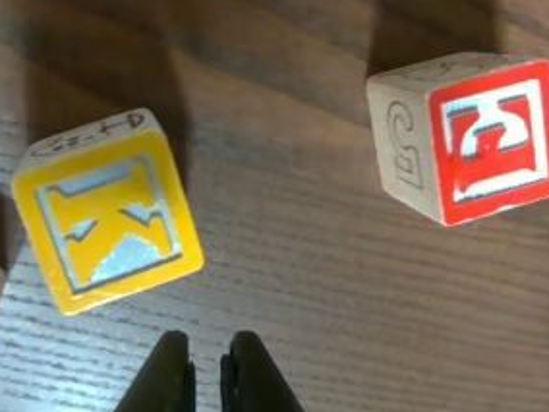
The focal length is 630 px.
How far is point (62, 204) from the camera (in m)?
0.118
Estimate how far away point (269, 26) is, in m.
0.149
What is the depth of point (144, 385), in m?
0.075
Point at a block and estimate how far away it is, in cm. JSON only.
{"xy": [97, 182], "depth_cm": 11.8}
